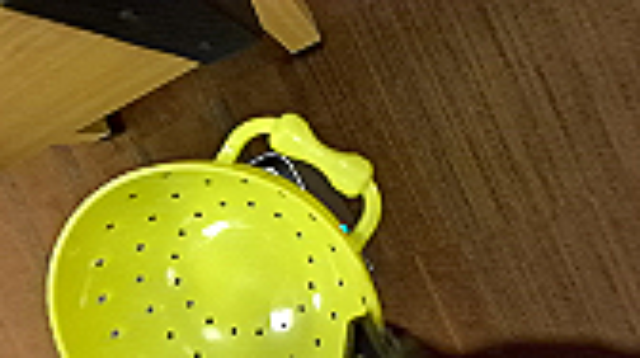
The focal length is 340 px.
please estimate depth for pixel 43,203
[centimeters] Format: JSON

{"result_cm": 125.3}

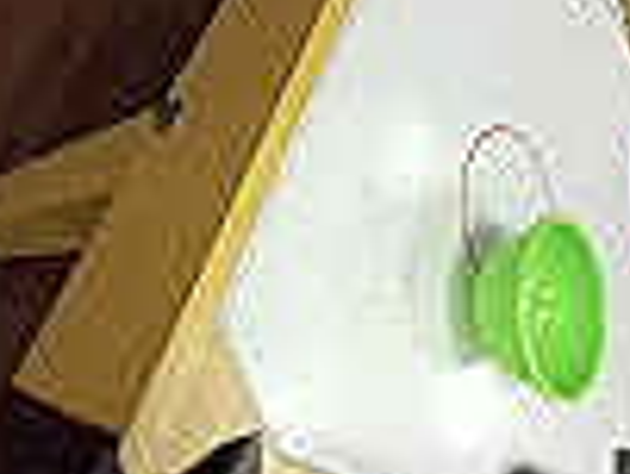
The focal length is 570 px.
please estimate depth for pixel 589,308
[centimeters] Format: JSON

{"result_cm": 36.7}

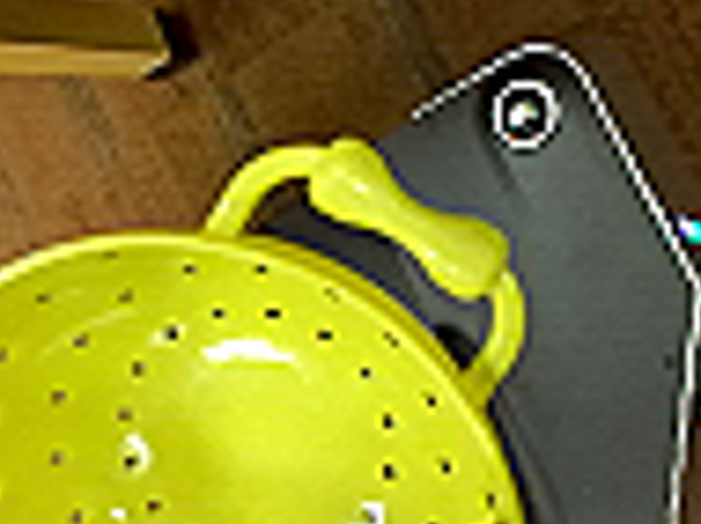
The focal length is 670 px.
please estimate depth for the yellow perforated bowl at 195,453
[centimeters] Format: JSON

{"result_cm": 15.8}

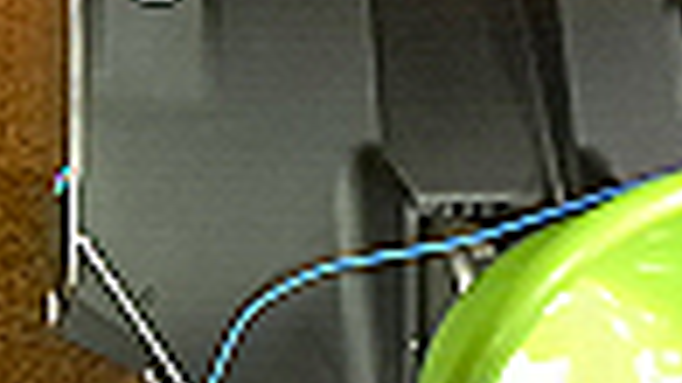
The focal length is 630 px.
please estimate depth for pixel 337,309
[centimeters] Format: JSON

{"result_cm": 42.6}

